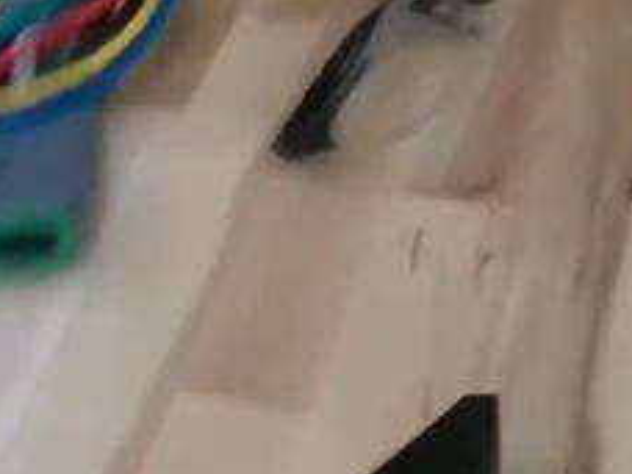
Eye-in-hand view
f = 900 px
What's the camera depth reading for the point at 167,400?
Answer: The camera is 27.8 cm from the point at 167,400.
How far does the point at 4,81 lie from the point of view of this shot?
Answer: 35.6 cm from the camera.
Work out how far the point at 569,112 is from the camera's viewpoint.
Answer: Depth: 30.8 cm.
